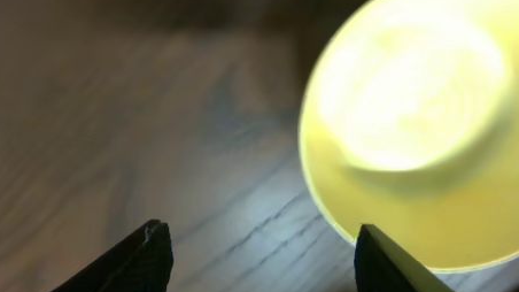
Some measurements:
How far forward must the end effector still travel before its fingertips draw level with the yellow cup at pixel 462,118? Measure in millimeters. ~95mm
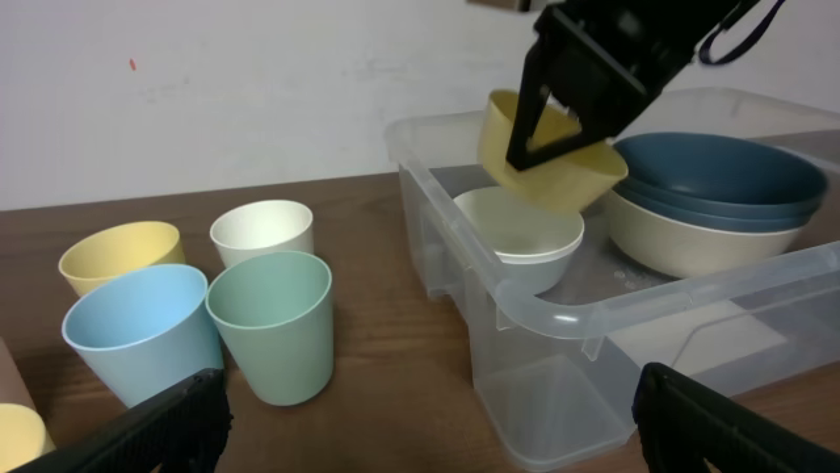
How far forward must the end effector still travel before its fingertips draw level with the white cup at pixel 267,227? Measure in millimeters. ~261mm
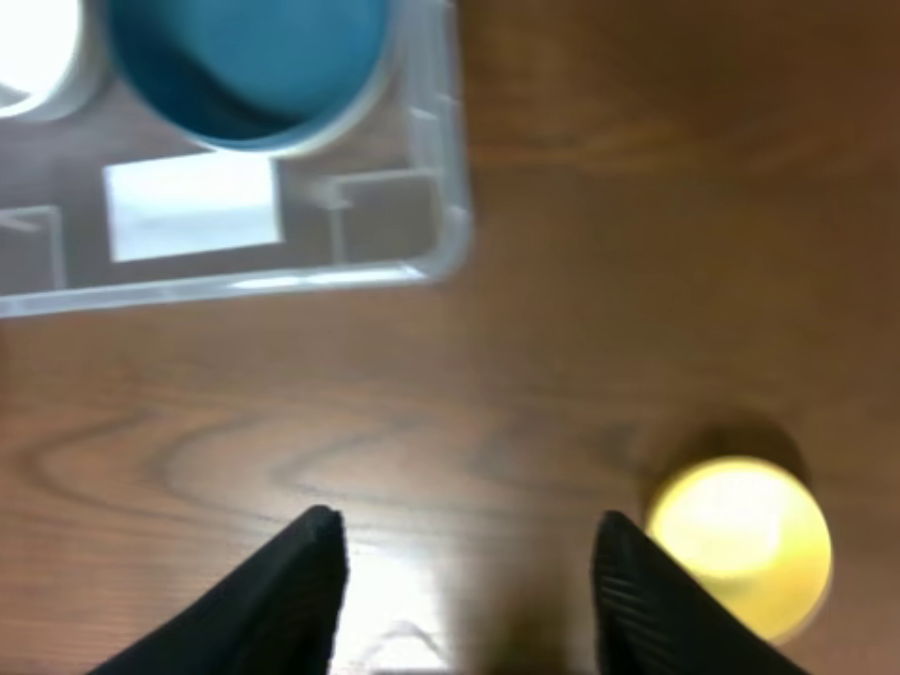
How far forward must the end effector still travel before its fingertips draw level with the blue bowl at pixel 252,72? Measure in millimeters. ~355mm
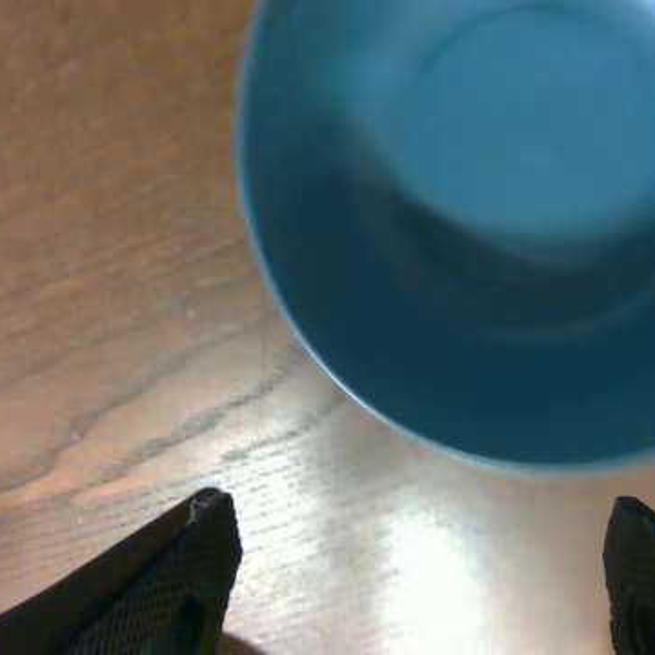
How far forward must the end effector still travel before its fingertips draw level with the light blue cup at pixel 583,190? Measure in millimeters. ~134mm
